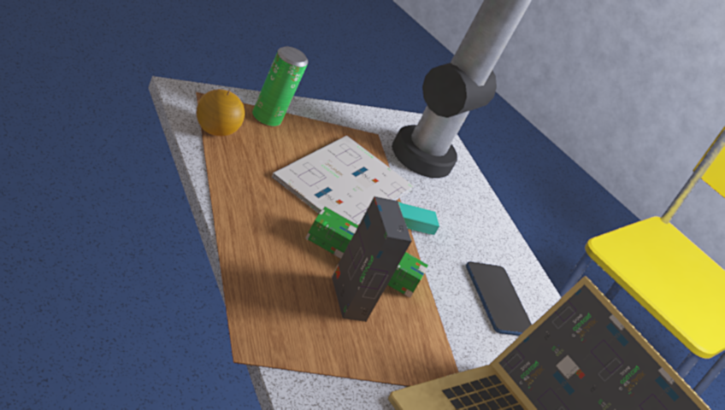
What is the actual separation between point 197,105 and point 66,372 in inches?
37.57

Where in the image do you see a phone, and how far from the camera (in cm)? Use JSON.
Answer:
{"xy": [498, 298], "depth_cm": 175.8}

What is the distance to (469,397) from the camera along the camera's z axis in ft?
5.052

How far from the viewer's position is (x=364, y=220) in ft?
5.137

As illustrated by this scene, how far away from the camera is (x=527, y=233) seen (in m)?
3.797

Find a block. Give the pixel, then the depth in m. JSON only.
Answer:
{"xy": [420, 219], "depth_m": 1.813}

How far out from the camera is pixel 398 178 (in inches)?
75.08

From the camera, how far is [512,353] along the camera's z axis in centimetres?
160.6

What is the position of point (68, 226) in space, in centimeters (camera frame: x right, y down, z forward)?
(-76.8, 5.7, 290.5)

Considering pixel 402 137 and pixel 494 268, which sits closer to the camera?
pixel 494 268

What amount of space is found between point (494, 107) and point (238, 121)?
277.9cm

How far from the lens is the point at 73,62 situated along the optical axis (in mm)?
3498

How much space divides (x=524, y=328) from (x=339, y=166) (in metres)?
0.410

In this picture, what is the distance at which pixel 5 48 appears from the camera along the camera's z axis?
341.1 centimetres

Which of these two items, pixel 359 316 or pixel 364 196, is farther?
pixel 364 196

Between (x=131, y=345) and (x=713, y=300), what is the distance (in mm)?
1545

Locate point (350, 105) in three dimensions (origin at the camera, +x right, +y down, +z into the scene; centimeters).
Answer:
(-2.1, -18.5, 206.1)

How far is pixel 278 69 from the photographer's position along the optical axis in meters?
1.824

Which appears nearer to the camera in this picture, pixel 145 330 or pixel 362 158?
pixel 362 158
